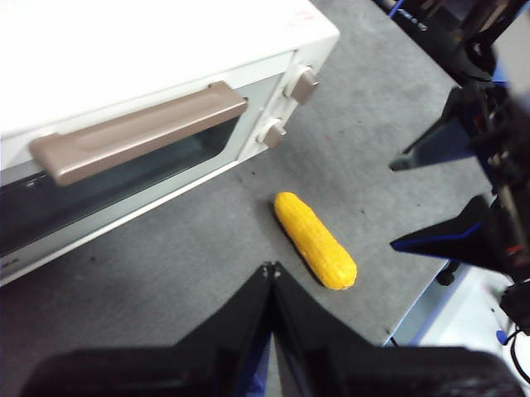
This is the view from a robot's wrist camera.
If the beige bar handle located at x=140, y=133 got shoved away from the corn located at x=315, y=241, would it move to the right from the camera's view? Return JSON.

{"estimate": "no"}

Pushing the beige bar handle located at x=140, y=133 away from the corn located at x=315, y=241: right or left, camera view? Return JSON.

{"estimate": "left"}

